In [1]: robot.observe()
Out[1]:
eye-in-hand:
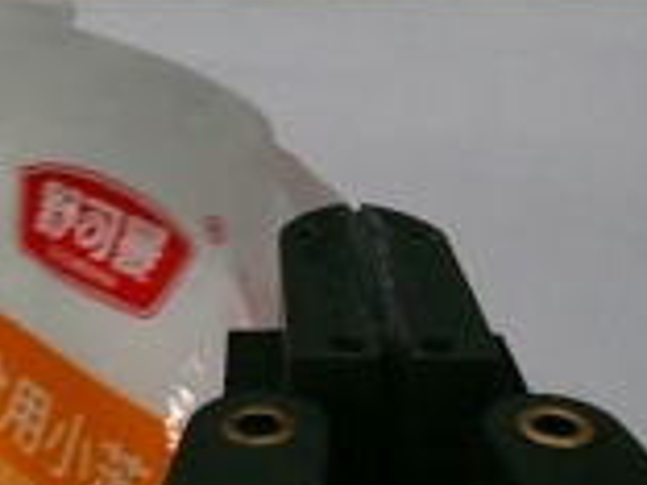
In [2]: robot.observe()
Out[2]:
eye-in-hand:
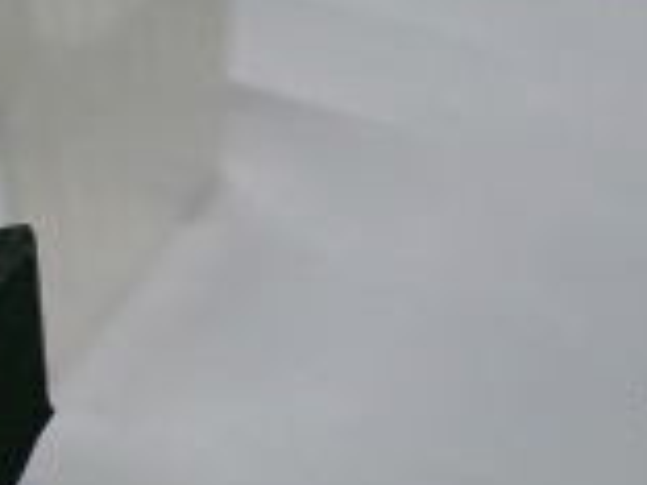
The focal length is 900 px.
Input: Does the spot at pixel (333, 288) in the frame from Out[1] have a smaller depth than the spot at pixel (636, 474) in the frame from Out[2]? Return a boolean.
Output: True
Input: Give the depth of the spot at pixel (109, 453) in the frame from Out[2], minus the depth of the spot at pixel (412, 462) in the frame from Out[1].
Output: 6.0 inches.
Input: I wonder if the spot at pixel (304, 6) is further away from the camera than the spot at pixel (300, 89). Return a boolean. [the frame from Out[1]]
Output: True
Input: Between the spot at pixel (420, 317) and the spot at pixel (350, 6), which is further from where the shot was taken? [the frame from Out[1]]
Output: The spot at pixel (350, 6).
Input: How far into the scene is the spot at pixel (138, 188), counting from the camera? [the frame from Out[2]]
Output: 10.1 inches.
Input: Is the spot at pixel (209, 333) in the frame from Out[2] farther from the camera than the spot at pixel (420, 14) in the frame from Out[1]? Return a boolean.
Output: False
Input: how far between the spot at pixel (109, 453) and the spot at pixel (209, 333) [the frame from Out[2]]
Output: 1.9 inches.
